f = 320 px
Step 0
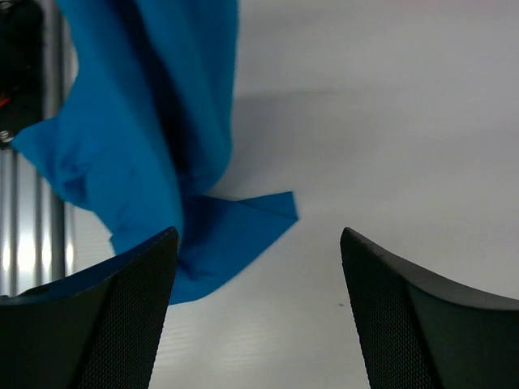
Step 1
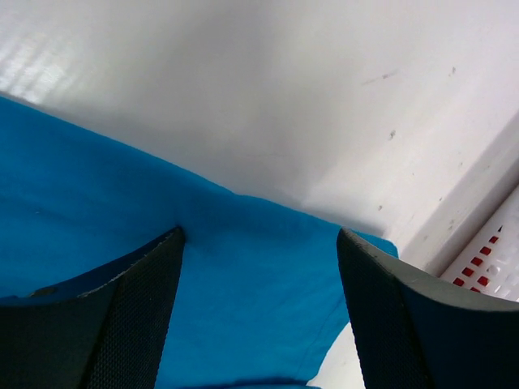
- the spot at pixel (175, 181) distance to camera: 0.14m
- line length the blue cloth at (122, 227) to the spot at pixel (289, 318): 0.12m
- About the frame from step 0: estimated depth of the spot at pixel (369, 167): 0.39m
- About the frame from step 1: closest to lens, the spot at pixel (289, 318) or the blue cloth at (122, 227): the blue cloth at (122, 227)
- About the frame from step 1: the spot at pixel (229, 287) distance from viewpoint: 0.17m
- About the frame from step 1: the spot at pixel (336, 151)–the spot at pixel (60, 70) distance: 0.13m
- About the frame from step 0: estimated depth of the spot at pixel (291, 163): 0.39m
